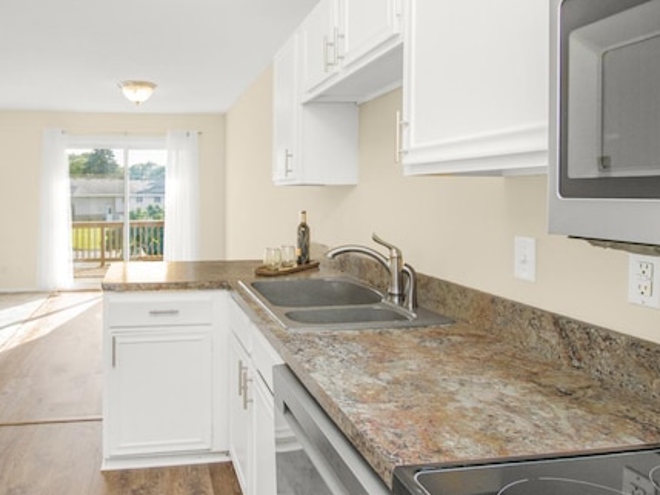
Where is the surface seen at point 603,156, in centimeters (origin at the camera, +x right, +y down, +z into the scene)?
(37, -12, 84)

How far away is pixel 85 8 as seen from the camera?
348 cm

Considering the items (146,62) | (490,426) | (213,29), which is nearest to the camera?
(490,426)

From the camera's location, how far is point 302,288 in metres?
2.71

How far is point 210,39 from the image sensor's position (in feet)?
13.8

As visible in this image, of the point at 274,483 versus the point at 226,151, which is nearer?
the point at 274,483

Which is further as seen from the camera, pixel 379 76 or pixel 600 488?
pixel 379 76

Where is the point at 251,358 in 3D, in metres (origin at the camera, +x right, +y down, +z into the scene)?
(-0.28, 0.40, 2.14)

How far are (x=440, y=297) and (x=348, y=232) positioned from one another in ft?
3.75

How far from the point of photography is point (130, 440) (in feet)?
8.85

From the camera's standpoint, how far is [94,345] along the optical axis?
16.1 feet

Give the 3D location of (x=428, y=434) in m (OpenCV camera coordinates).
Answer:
(0.16, 0.31, 1.02)

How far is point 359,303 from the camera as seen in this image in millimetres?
2479

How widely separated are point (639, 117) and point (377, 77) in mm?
1452

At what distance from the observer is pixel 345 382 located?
4.23ft

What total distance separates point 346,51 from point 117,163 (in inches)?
259

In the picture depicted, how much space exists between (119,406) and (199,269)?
83cm

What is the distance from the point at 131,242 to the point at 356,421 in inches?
296

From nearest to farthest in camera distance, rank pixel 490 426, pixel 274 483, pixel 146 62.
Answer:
pixel 490 426 → pixel 274 483 → pixel 146 62

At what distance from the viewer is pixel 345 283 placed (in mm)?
2693

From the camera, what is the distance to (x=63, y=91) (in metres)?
6.09

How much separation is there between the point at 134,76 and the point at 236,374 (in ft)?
12.5

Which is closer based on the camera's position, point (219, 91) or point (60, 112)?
point (219, 91)
